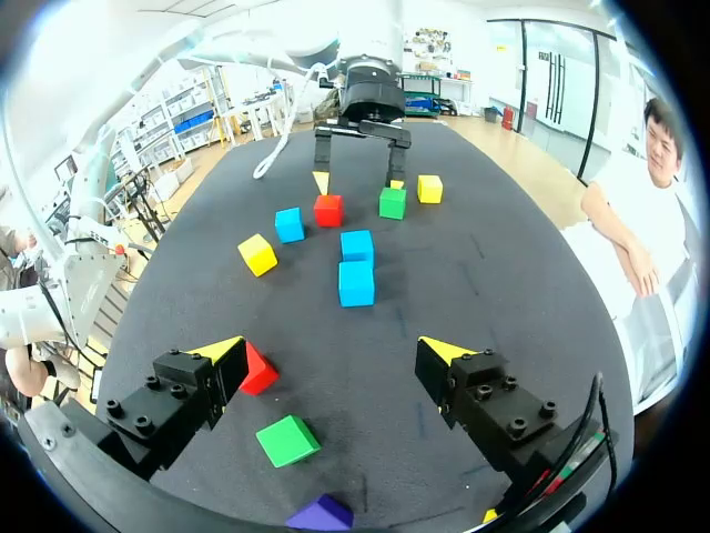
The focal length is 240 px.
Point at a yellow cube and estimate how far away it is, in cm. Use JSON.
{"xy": [257, 252], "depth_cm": 23.9}
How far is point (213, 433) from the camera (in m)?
0.14
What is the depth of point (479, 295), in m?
0.20
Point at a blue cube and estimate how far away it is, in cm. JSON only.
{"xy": [290, 227], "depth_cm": 27.2}
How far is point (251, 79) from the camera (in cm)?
290.4
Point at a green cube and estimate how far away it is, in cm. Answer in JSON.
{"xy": [393, 199], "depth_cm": 28.0}
